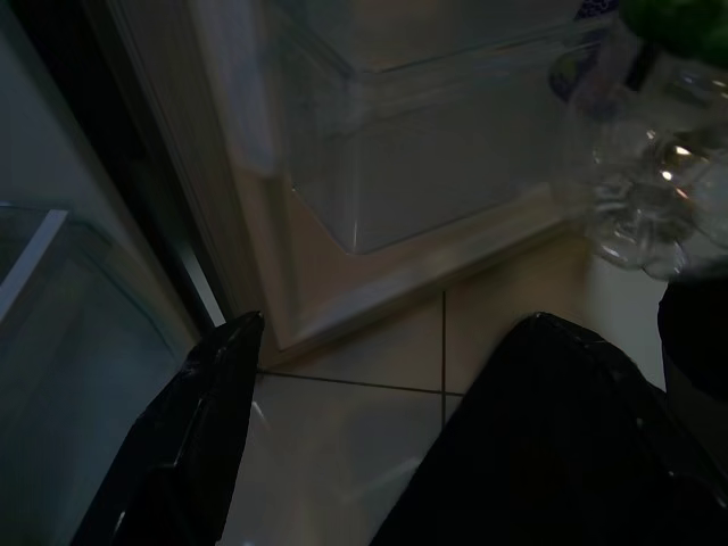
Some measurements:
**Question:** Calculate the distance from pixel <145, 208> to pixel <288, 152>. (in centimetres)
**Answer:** 12.6

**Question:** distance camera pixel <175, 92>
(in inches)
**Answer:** 8.6

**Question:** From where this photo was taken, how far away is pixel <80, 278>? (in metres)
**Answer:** 0.297

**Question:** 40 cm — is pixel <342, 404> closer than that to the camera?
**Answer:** Nope

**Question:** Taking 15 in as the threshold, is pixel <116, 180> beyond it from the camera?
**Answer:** Nope

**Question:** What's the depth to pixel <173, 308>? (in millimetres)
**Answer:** 398

